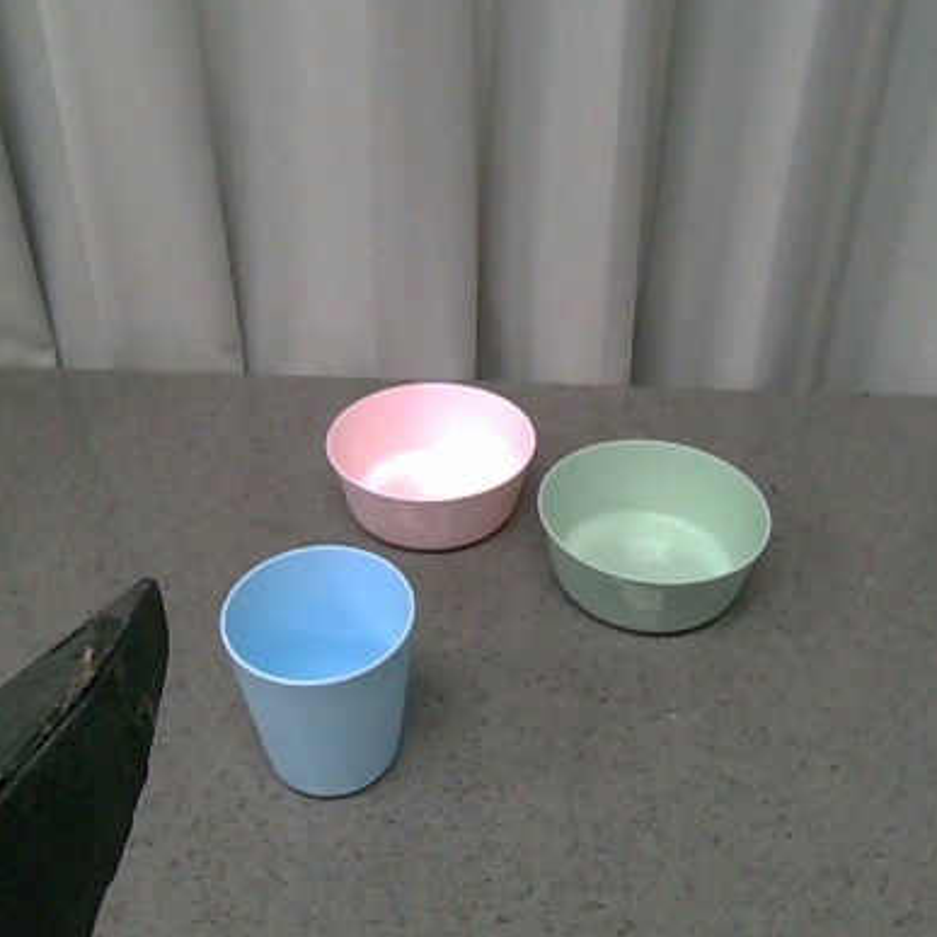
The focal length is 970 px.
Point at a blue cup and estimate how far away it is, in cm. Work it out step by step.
Position in the image: (320, 618)
Endpoints: (317, 548), (317, 795)
Span in the image = 795 - 548 = 247 px
True span ≈ 10.1 cm
Depth = focal length * true span / span in the image = 970 * 10.1 / 247 = 39.7 cm
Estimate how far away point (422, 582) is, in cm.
52.1
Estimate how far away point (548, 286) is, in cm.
68.2
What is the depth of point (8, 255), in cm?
67.0
